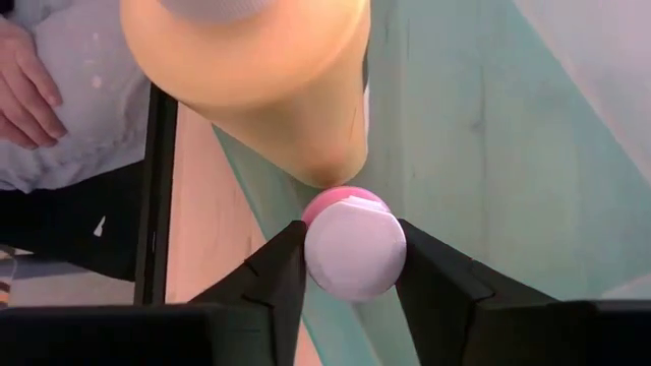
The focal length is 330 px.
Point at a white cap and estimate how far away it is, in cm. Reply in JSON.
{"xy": [356, 243], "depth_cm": 8.7}
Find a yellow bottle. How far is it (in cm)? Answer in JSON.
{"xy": [254, 59], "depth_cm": 5.5}
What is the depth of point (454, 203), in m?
0.179
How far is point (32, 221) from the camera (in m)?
0.480
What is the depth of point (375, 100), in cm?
19.3
